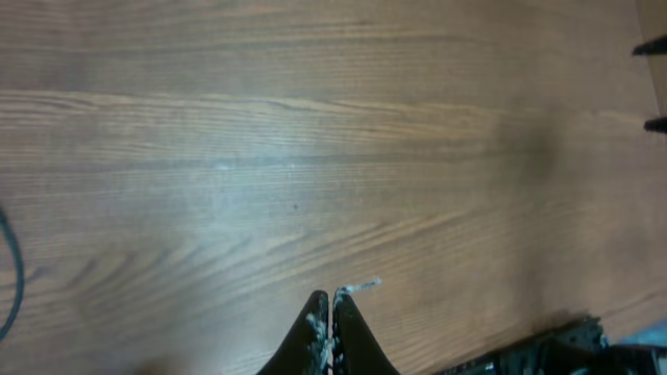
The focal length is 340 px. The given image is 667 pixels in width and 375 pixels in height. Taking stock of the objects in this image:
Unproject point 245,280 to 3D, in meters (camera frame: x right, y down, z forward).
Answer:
(-0.096, 0.099, 0.363)

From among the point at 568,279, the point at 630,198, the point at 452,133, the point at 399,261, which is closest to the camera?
the point at 399,261

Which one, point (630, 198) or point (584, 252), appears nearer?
point (584, 252)

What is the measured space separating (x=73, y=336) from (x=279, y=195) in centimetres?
23.0

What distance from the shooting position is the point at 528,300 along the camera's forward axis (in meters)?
0.53

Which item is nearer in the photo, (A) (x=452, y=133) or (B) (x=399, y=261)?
(B) (x=399, y=261)

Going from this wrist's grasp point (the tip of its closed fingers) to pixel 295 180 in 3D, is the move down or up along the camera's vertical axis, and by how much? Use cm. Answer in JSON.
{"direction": "up", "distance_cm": 4.3}

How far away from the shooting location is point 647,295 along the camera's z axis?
663 millimetres

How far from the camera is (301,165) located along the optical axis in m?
0.41

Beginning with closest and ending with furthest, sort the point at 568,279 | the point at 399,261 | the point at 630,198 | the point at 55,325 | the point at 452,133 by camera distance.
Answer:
the point at 55,325
the point at 399,261
the point at 452,133
the point at 568,279
the point at 630,198

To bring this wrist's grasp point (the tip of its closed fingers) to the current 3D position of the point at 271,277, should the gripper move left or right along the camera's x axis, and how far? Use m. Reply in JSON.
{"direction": "left", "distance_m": 0.069}

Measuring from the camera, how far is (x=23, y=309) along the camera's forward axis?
287 mm

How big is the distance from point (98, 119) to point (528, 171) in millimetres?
611

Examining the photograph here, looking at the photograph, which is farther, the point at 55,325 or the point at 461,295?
the point at 461,295

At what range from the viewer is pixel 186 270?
34.2cm

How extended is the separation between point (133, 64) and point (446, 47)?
43.6 centimetres

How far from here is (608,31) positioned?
0.74m

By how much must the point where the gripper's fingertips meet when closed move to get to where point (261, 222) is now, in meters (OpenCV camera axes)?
(-0.081, 0.004, 0.283)

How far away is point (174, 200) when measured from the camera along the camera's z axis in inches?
13.61

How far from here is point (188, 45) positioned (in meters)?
0.37

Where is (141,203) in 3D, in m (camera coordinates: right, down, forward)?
(-0.192, 0.015, 0.333)

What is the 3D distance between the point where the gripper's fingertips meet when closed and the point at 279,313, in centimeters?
30.3

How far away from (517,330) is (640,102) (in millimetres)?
628

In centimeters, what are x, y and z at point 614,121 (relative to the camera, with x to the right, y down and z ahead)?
(58.4, -14.1, 69.9)

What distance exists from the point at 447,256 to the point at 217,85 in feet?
1.22

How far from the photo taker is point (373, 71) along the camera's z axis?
46.9 cm

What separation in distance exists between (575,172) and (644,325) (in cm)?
32.9
